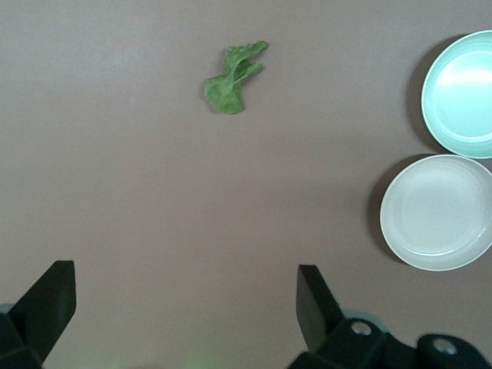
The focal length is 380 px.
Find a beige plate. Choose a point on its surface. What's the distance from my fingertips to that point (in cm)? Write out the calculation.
Where the fingertips would meet: at (186, 283), depth ≈ 16.4 cm
Beige plate: at (441, 213), depth ≈ 63.0 cm
Ahead = object depth - fingertip depth = 63.0 - 16.4 = 46.6 cm
Right of the fingertips ≈ 39.9 cm
Down from the fingertips ≈ 6.1 cm
Distance = √(ahead² + right² + down²) = √(46.6² + 39.9² + 6.1²) = 61.7 cm
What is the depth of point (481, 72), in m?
0.59
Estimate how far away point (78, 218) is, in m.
0.66
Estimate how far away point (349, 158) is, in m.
0.63
